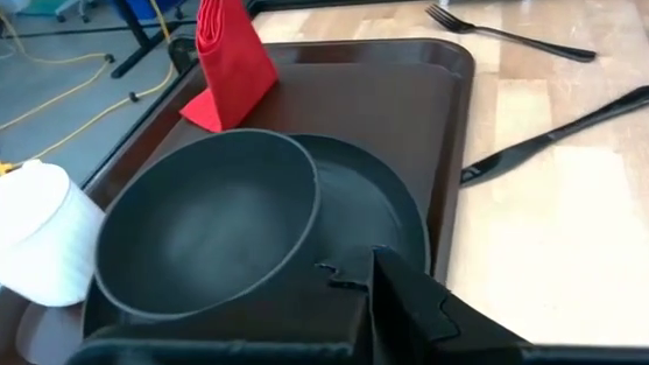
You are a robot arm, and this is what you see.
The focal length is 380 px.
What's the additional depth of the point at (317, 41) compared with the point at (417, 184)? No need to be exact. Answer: Roughly 18 cm farther from the camera.
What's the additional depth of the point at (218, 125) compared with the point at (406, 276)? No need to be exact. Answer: Roughly 35 cm farther from the camera.
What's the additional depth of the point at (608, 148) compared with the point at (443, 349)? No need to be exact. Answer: Roughly 26 cm farther from the camera.
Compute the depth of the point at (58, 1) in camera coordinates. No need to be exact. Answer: Around 366 cm.
